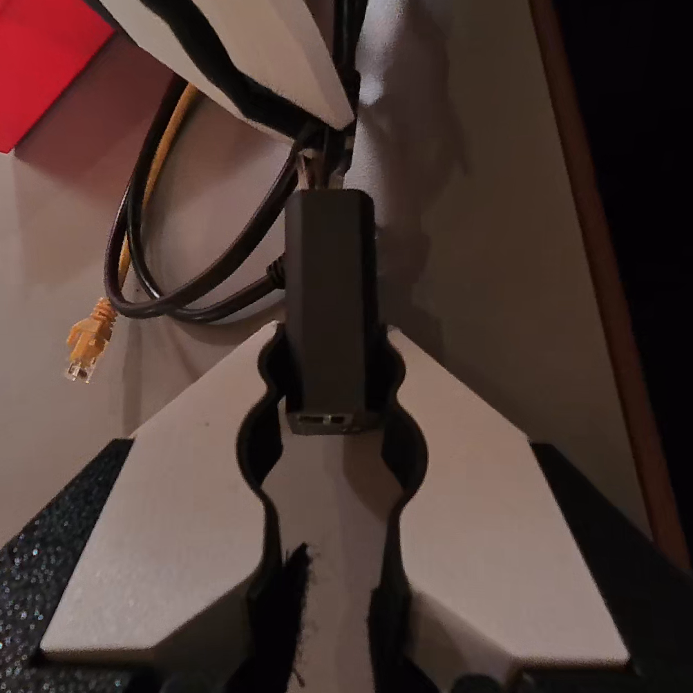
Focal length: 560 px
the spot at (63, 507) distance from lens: 7.9 cm.
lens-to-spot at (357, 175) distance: 18.6 cm.
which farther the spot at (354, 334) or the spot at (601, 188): The spot at (601, 188).
